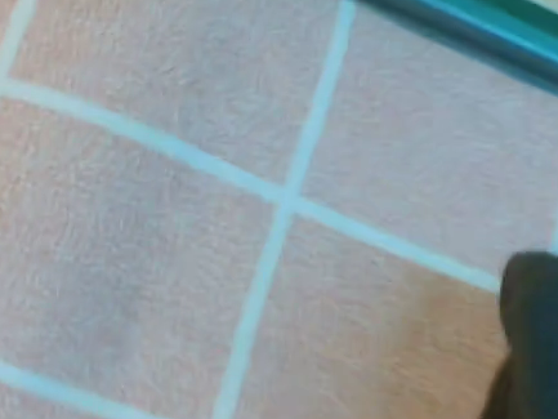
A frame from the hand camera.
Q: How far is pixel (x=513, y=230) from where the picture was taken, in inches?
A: 7.5 in
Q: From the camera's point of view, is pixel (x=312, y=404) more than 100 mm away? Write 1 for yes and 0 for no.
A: 1
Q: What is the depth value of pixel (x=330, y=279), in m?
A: 0.179 m
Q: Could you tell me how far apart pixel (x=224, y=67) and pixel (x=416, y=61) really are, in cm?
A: 3.3 cm
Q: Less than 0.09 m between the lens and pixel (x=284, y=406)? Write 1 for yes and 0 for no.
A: 0
